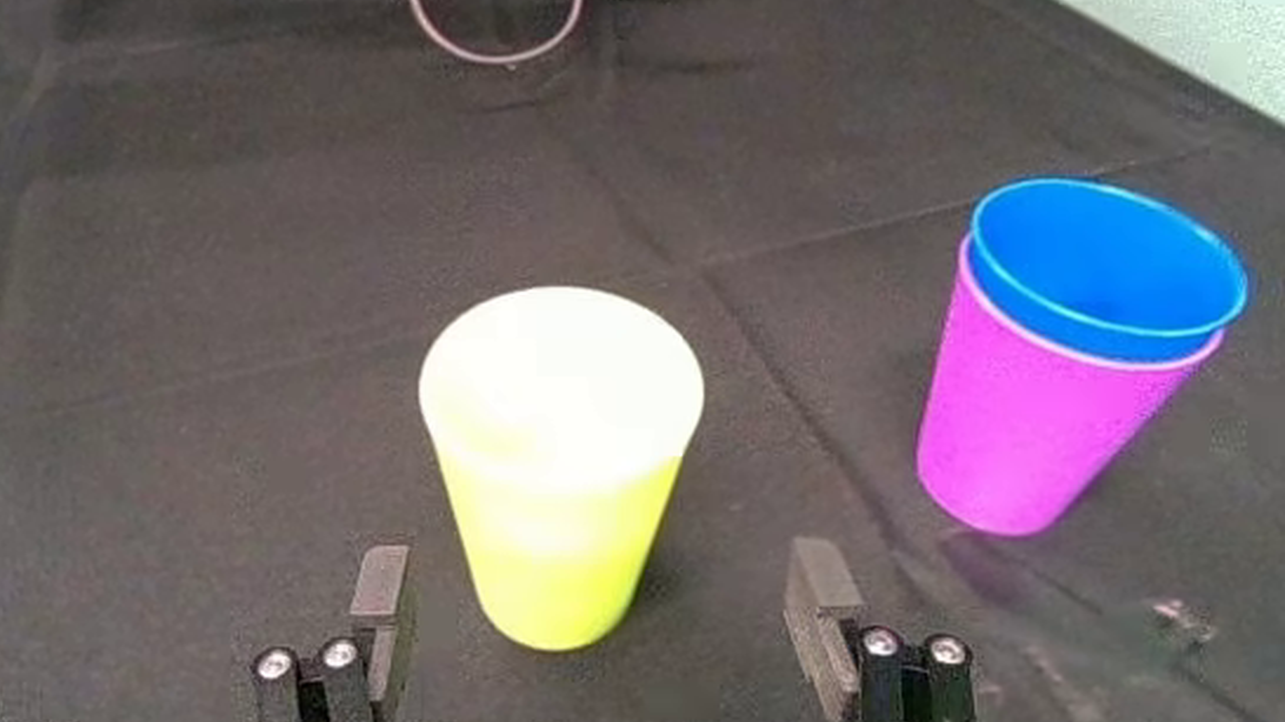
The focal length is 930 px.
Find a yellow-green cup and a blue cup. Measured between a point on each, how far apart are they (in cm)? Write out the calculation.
Yellow-green cup: at (561, 396), depth ≈ 24.0 cm
Blue cup: at (1093, 266), depth ≈ 26.5 cm
Gap across the image ≈ 15.8 cm
Depth gap = 26.5 - 24.0 = 2.5 cm
Distance = sqrt(gap across the image^2 + depth gap^2) = sqrt(15.8^2 + 2.5^2) = 16.0 cm
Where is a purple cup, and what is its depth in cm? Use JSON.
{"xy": [1027, 415], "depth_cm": 23.7}
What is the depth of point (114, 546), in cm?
26.9
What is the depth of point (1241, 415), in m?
0.31
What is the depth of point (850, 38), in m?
0.53
